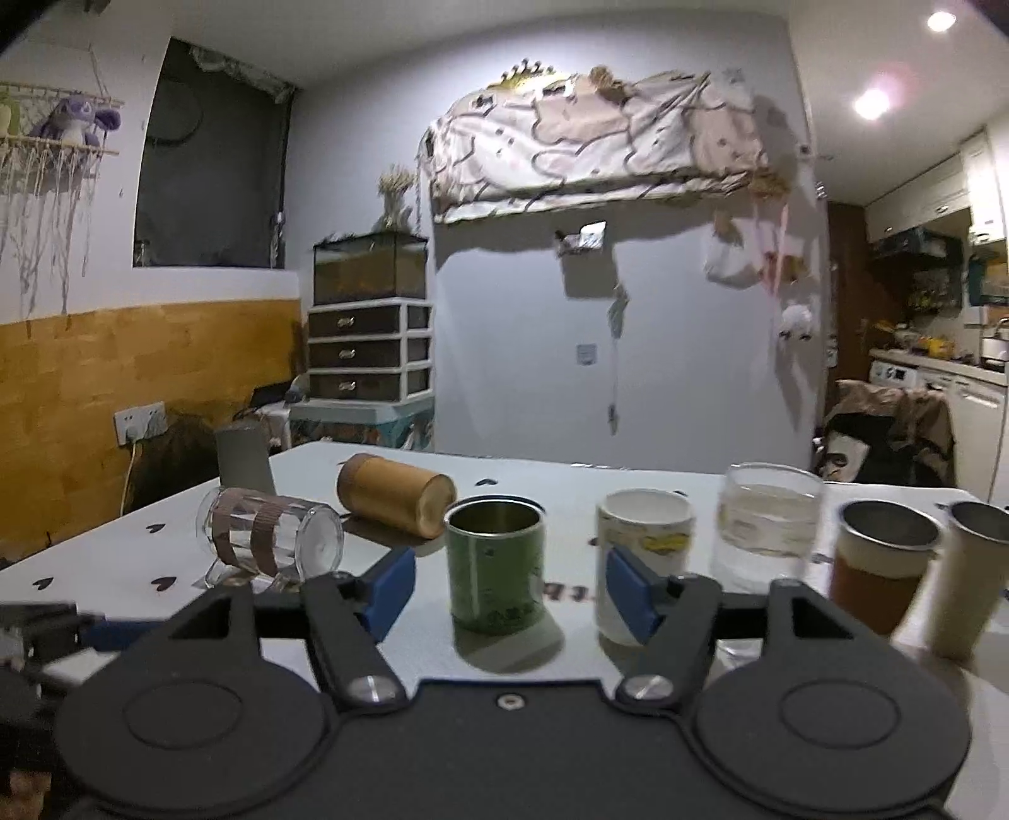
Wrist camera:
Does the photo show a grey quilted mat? no
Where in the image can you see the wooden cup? (396, 501)
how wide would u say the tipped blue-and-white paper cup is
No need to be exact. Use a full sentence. I can't spot any tipped blue-and-white paper cup.
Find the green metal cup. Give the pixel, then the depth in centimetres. (495, 566), 31 cm
